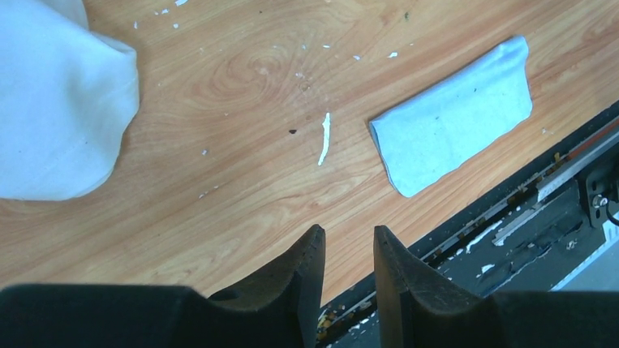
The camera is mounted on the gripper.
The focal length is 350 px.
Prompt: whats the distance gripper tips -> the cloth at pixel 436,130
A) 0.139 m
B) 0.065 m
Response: A)

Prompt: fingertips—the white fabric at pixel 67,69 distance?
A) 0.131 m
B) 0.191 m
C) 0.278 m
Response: A)

